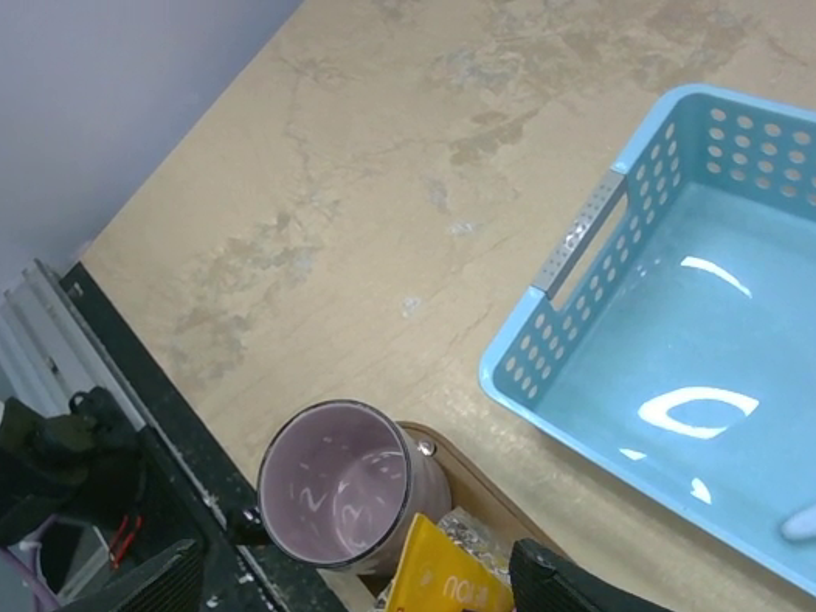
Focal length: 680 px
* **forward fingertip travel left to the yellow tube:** 0.065 m.
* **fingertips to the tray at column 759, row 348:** 0.340 m.
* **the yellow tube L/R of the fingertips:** Right.
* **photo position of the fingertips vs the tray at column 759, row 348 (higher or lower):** Lower.
